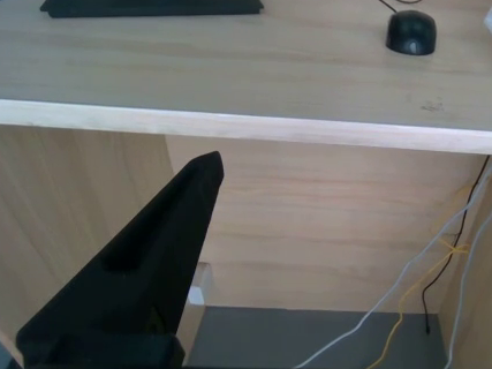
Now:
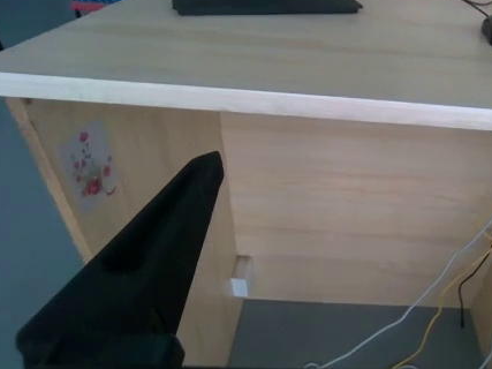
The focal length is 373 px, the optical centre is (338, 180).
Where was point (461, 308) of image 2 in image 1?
[425, 314]
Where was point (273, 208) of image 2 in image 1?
[225, 213]
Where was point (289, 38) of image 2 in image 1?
[151, 43]
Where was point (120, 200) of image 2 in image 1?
[2, 212]
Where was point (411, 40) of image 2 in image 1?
[292, 44]
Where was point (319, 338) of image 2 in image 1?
[279, 344]
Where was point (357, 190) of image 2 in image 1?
[309, 195]
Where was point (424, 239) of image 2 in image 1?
[382, 244]
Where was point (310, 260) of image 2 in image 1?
[268, 265]
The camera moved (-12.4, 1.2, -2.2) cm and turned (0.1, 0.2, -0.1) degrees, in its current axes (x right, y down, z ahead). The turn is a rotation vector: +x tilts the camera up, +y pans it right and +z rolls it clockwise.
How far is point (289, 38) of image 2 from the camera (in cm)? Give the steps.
In image 1: (151, 43)
Lens distortion: small
With the camera's turn undone = (151, 43) rotated by (-0.1, -0.2, 0.1) degrees = (150, 43)
Shift in x = 150 − 289 = -139 px
Pixels from centre = 150 − 338 = -188 px
Depth = (focal length × move right − pixels from centre × move ahead) / shift = (373 × (-12.4) − (-188) × (-2.2)) / (-139) = (-4625.2 − 413.6) / (-139) = -5038.8 / (-139) = 36.3 cm
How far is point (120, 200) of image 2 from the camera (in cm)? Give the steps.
In image 1: (2, 212)
Lens distortion: small
With the camera's turn undone = (2, 212) rotated by (-0.1, -0.2, 0.1) degrees = (0, 212)
Shift in x = 0 − 120 = -120 px
Pixels from centre = 0 − 338 = -338 px
Depth = (focal length × move right − pixels from centre × move ahead) / shift = (373 × (-12.4) − (-338) × (-2.2)) / (-120) = (-4625.2 − 743.6) / (-120) = -5368.8 / (-120) = 44.7 cm
